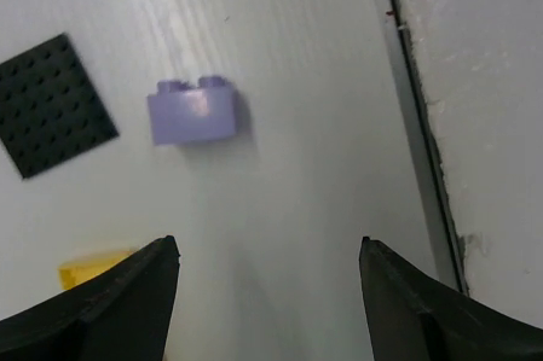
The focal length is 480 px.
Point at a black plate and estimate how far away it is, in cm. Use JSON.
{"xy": [42, 104], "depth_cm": 20.3}
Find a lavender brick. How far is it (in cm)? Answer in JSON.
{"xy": [195, 112], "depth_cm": 17.7}
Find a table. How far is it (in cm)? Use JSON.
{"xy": [284, 48], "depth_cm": 20.4}
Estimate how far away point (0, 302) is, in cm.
22.0
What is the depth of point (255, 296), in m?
0.224
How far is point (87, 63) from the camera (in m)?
0.201
